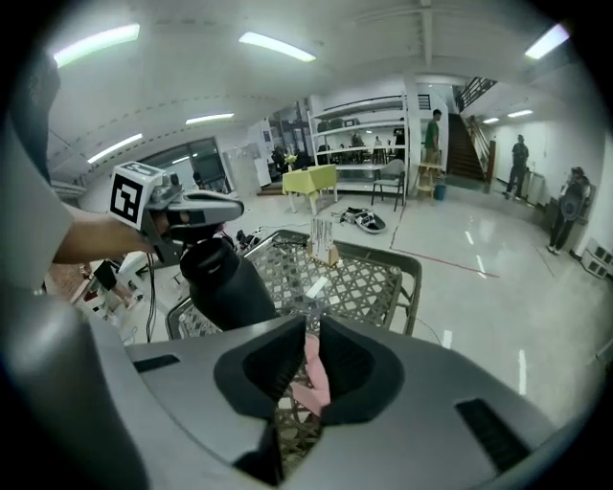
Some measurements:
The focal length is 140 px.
what is the distance from camera to the spot at pixel (304, 228) minus the distance to the black kettle at (225, 282)
I need it in meters. Round it. Tell me briefly.
Something like 1.9 metres.
what is the distance from camera to the spot at pixel (203, 142) minus the distance to the spot at pixel (238, 274)
I need it in meters. Round it. Tell me briefly.
Something like 3.4 metres.
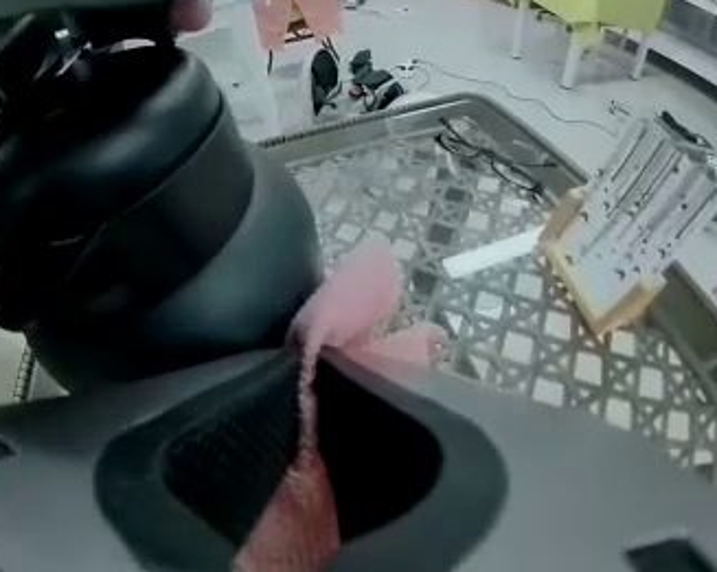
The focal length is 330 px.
what is the distance from camera to the spot at pixel (579, 36) minus the distance to the spot at pixel (542, 224)
I need it in meters. Round it. Tell me briefly.
Something like 1.0 metres.
what is the distance from camera to the spot at pixel (514, 62) minus the distance to the spot at pixel (474, 279)
I need it in meters. Round it. Tell me briefly.
Something like 1.5 metres.
